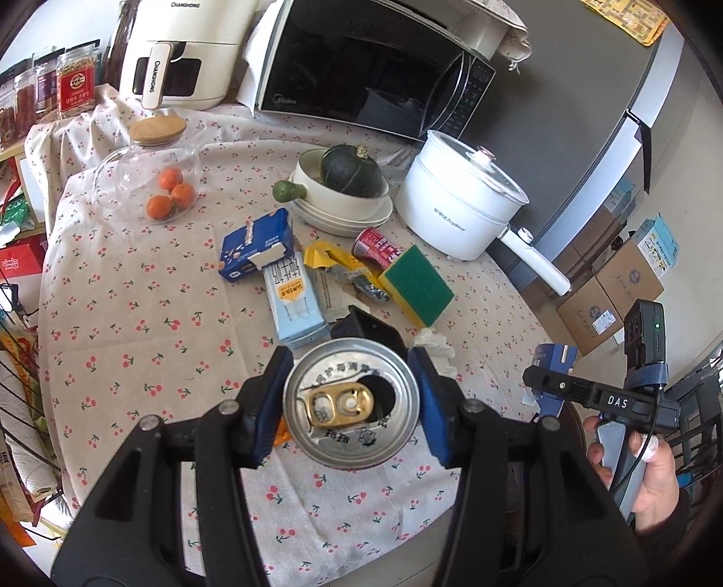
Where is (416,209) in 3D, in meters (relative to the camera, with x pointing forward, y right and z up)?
(0.476, 0.121, 0.134)

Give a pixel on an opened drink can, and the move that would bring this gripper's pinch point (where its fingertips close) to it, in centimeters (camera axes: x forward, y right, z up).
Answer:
(351, 404), offset (-4.3, 0.1, -0.6)

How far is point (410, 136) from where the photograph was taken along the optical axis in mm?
522

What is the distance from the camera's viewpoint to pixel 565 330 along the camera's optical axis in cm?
112.0

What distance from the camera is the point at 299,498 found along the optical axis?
0.617 feet

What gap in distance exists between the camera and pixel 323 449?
84 mm

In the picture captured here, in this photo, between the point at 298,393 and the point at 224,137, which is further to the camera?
the point at 224,137

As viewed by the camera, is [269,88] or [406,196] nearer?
[269,88]

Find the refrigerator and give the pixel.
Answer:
(633, 113)

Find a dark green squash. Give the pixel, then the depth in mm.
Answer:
(350, 170), 379 mm

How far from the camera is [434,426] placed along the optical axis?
0.076m

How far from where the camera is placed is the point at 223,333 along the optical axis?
0.264m

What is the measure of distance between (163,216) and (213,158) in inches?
6.37

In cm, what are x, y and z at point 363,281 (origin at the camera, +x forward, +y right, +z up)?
(32.3, 1.7, 0.4)

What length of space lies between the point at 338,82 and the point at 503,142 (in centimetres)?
49.7

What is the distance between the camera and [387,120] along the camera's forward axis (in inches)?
18.92

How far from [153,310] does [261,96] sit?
0.348 meters

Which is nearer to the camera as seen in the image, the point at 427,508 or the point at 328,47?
the point at 427,508

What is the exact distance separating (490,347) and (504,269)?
0.381 metres

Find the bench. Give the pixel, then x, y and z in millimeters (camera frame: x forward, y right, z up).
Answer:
[136, 361], at (205, -208, -76)

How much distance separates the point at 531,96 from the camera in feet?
1.597
